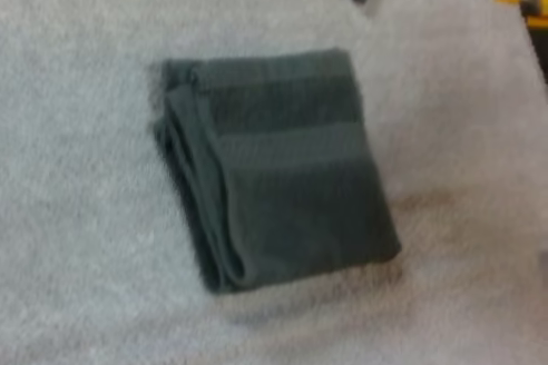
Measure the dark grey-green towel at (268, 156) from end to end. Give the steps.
Real size ≈ 14.9 cm
Edge pixels: (243, 59), (301, 277)
Size in the image = sqrt((301 - 243)^2 + (277 - 59)^2) = 226 px
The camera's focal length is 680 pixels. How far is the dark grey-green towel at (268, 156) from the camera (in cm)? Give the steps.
Distance = focal length * real size / size in the image = 680 * 14.9 / 226 = 44.8 cm
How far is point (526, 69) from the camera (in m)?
0.623
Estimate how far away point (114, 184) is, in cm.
39.3
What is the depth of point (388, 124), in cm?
51.5
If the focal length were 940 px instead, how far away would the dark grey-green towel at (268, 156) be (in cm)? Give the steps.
Distance = focal length * real size / size in the image = 940 * 14.9 / 226 = 62.0 cm
